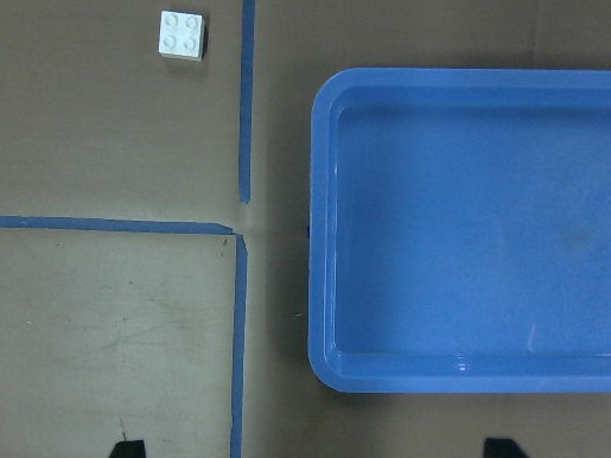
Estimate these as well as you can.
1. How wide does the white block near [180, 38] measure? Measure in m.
A gripper closing on the white block near [180, 38] needs an opening of about 0.034 m.
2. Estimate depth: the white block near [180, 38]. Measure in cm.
From the lens, the white block near [180, 38] is about 43.5 cm away.
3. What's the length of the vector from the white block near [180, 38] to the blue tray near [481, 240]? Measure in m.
A string stretched from the white block near [180, 38] to the blue tray near [481, 240] would measure 0.302 m.
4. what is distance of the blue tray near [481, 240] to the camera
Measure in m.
The depth of the blue tray near [481, 240] is 0.478 m.
